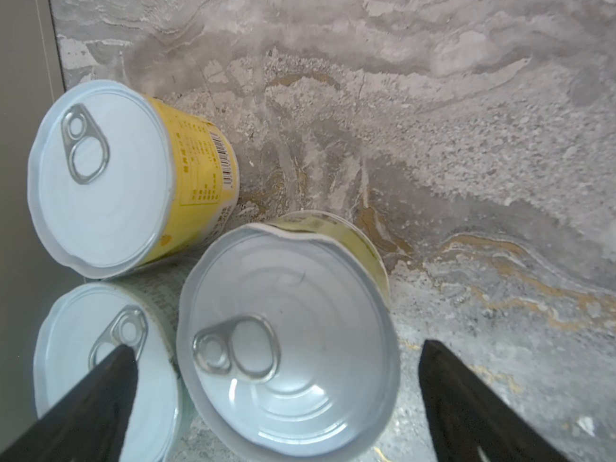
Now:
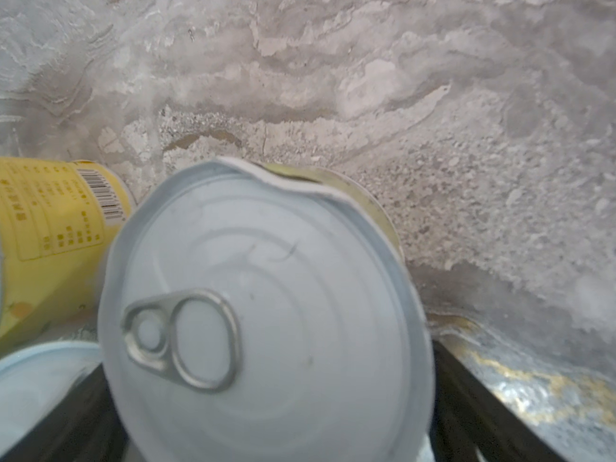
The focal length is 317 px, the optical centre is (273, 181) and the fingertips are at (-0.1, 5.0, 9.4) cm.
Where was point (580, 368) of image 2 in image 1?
[603, 289]
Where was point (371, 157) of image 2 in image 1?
[454, 109]
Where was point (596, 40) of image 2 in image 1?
out of view
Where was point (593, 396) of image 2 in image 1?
[610, 311]
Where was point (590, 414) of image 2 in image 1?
[606, 324]
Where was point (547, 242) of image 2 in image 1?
[591, 190]
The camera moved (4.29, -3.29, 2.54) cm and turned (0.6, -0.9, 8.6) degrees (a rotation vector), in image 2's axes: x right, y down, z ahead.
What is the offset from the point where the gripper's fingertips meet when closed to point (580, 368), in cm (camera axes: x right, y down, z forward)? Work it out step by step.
In image 1: (603, 289)
Lens distortion: small
Without the rotation = (603, 289) rotated by (-0.6, 0.9, -8.6) degrees = (628, 243)
Shift in y = 243 - 368 = -125 px
Pixels from centre = 243 - 181 = 62 px
Depth = (focal length * move down - pixels from centre * move ahead) / shift = (317 * (-3.29) - 62 * 2.54) / (-125) = (-1042.93 - 157.48) / (-125) = -1200.41 / (-125) = 9.6 cm
Right of the camera ~ 9.3 cm
Down from the camera ~ 5.3 cm
From the fingertips = (right, down, depth) - fingertips = (9.3, 5.3, 9.6) - (-0.1, 5.0, 9.4) = (9.4, 0.3, 0.2) cm
Between the fingers? no
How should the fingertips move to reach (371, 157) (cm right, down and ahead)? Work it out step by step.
In image 1: (454, 109)
Lens distortion: small
Without the rotation = (454, 109) rotated by (-0.6, 0.9, -8.6) degrees = (447, 85)
Shift in x = 447 - 371 = 76 px
Pixels from centre = 447 - 273 = 174 px
Depth = (focal length * move right - pixels from centre * move ahead) / shift = (317 * 4.29 - 174 * 2.54) / 76 = (1359.93 - 441.96) / 76 = 917.97 / 76 = 12.1 cm
Right of the camera = (x - centre x) * depth / focal length = (371 - 273) * 12.1 / 317 = 3.7 cm
Down from the camera = (y - centre y) * depth / focal length = (157 - 181) * 12.1 / 317 = -0.9 cm
From the fingertips = (right, down, depth) - fingertips = (3.7, -0.9, 12.1) - (-0.1, 5.0, 9.4) = (3.8, -5.9, 2.7) cm
Between the fingers? no
